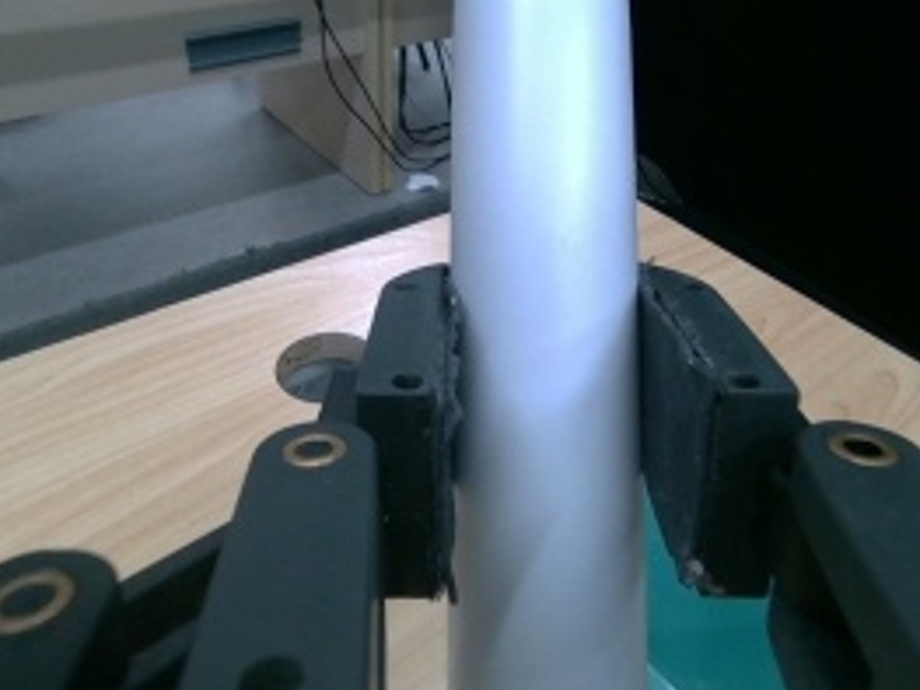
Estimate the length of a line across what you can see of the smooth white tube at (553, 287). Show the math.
True size ≈ 2.2 cm
Edge pixels: (460, 287), (634, 287)
Apparent size = 634 - 460 = 174 px
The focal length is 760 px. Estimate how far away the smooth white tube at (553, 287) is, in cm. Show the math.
Distance = focal length · true size / apparent size = 760 · 2.2 / 174 = 9.6 cm
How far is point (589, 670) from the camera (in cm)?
8.8
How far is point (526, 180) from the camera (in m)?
0.093
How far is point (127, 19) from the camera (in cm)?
117.0
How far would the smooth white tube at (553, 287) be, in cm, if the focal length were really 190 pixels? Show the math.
Distance = focal length · true size / apparent size = 190 · 2.2 / 174 = 2.4 cm
